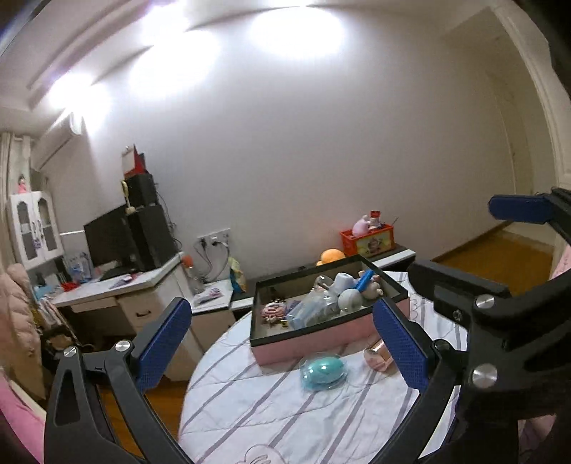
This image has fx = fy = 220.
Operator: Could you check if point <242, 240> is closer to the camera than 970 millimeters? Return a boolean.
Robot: false
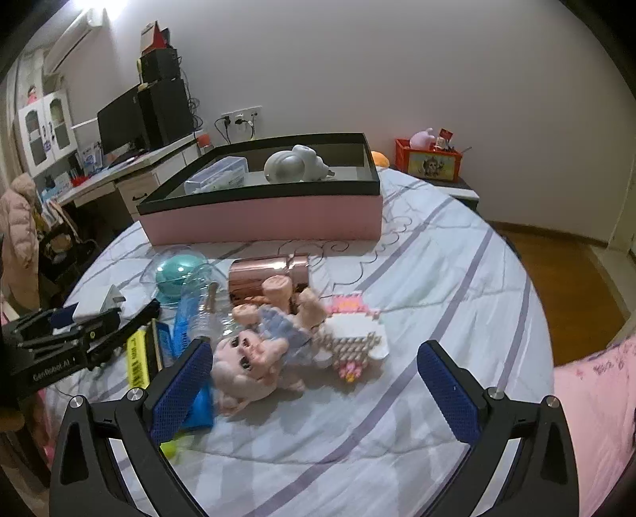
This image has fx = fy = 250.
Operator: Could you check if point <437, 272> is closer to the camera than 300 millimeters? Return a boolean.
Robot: true
